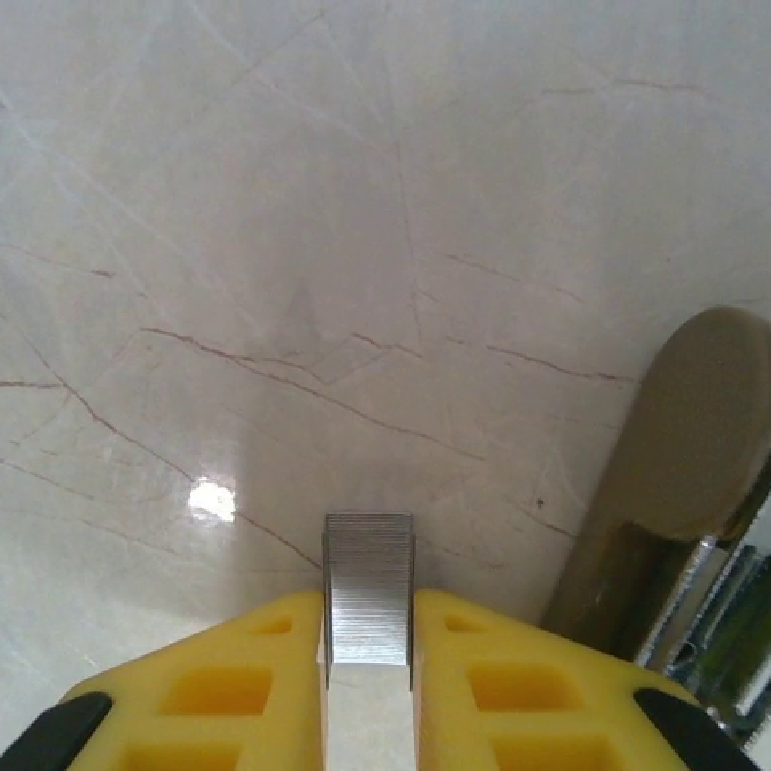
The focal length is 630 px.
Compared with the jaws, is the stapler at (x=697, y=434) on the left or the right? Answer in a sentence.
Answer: For alignment with the stapler at (x=697, y=434), the direction of travel is right.
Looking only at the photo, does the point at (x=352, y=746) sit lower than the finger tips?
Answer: Yes.
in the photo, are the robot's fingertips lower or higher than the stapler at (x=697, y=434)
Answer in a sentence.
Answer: The robot's fingertips are lower in the photo.
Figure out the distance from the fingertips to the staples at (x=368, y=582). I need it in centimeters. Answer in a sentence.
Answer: Measured at the fingertips, my distance to the staples at (x=368, y=582) is 0.7 centimeters.
